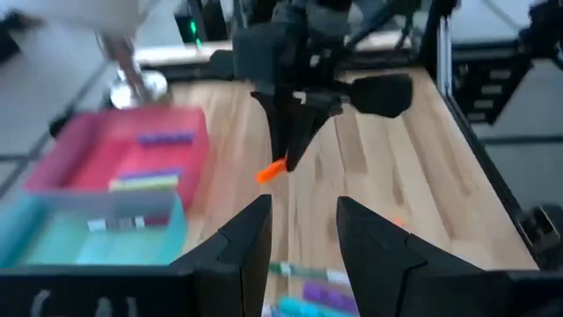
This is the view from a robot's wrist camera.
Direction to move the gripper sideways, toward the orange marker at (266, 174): left.
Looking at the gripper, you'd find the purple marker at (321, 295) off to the right in this shot.
